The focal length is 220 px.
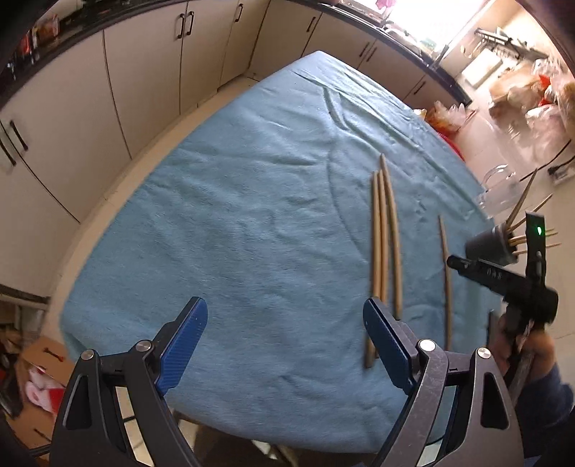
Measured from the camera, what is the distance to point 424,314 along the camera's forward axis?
230 mm

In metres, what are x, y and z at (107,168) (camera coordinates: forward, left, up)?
(0.693, 0.775, 0.308)

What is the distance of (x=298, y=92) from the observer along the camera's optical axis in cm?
29.5

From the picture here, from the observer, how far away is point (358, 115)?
0.326 metres

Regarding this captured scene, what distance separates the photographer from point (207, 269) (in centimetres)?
16.7

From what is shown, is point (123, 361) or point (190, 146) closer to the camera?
point (123, 361)

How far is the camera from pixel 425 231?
281 millimetres

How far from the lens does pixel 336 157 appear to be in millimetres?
263

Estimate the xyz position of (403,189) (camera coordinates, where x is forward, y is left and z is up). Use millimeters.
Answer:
(294, -177, 76)

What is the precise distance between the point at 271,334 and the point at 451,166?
1.843 feet

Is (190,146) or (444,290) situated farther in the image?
(444,290)

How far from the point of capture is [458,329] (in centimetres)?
24.6

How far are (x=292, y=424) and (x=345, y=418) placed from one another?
0.053 m

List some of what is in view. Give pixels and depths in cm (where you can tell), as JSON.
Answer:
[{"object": "cup", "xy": [490, 246]}, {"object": "cardboard box", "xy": [39, 359]}, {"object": "single chopstick", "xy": [446, 273], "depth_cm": 26.9}, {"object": "clear jug", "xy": [499, 190]}]

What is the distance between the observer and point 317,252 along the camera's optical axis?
0.207m

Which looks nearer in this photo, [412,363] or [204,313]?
[412,363]

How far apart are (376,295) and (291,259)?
9.6 centimetres

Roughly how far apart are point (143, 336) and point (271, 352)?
0.336 feet
